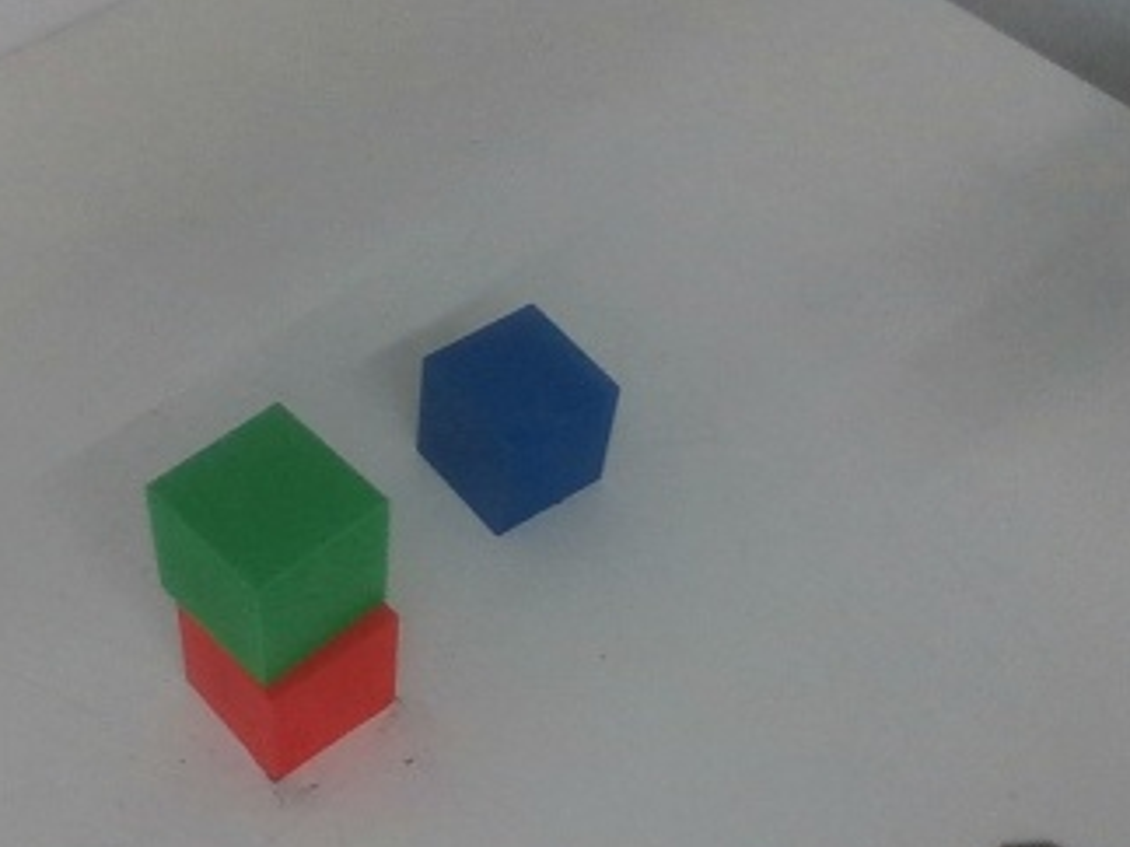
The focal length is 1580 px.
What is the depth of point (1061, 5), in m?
0.844
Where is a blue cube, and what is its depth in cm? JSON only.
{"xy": [519, 397], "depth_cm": 53.6}
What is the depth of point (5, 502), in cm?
56.5
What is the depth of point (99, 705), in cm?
51.9
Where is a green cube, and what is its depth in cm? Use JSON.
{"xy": [271, 519], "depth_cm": 44.2}
